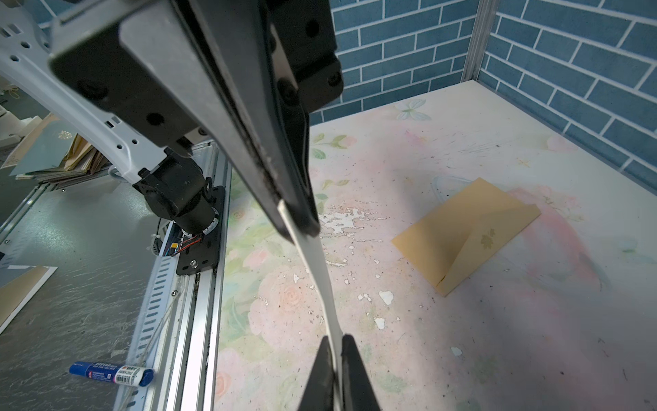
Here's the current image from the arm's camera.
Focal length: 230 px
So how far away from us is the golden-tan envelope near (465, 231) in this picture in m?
0.378
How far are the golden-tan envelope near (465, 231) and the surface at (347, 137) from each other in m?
0.343
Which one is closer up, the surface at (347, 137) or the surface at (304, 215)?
surface at (304, 215)
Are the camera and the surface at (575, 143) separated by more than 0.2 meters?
yep
